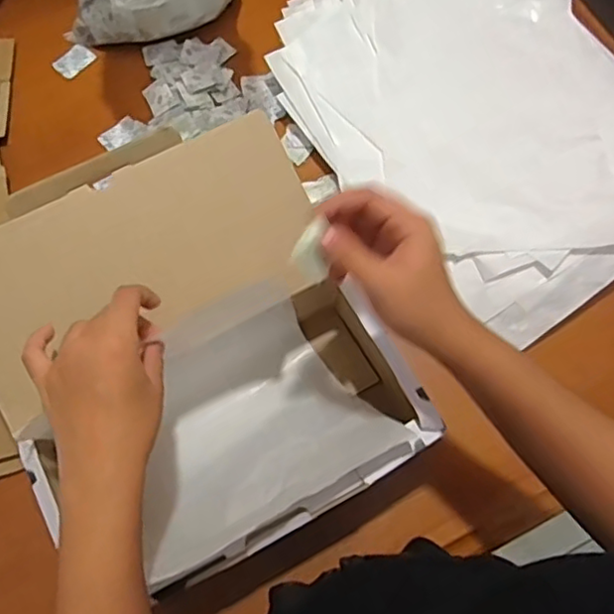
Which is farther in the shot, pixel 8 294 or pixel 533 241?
pixel 533 241

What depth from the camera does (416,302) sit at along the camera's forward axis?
1.285ft

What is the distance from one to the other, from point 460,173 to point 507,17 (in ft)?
0.656

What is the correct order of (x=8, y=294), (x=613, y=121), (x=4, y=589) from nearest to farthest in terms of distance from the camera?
(x=8, y=294)
(x=4, y=589)
(x=613, y=121)

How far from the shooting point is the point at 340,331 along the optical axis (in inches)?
22.74

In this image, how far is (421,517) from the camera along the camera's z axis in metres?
0.548

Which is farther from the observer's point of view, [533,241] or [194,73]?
[194,73]

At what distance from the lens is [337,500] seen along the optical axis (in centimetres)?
45.4

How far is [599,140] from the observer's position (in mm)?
624

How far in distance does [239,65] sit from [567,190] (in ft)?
1.195

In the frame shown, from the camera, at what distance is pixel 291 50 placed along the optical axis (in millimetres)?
636

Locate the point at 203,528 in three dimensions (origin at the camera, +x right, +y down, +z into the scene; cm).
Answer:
(-7.3, 15.6, 44.8)

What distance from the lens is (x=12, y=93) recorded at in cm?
65.0

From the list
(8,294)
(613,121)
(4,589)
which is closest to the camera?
(8,294)

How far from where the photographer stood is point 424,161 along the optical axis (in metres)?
0.610

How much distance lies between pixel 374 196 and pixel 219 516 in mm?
252

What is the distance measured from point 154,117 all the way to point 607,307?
0.494 m

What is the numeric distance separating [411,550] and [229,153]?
32.8 cm

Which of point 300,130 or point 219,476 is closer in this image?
point 219,476

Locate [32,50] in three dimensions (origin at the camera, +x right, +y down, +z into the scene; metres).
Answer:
(-0.305, -0.285, 0.669)

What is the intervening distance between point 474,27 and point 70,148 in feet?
1.459

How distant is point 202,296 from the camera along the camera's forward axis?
490 mm

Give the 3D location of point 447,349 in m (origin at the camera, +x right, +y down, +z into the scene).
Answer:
(0.086, 0.026, 0.392)
